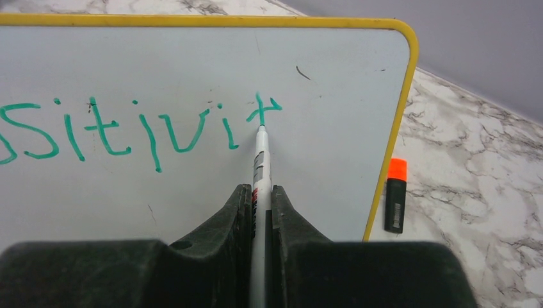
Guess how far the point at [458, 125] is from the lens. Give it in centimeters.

46.1 cm

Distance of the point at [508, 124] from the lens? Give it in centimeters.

47.7 cm

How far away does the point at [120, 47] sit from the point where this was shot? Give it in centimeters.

15.3 cm

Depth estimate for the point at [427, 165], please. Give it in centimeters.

42.3 cm

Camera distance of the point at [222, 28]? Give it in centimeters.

15.8 cm

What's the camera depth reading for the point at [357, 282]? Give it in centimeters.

3.1 cm

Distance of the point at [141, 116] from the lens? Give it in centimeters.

17.5 cm

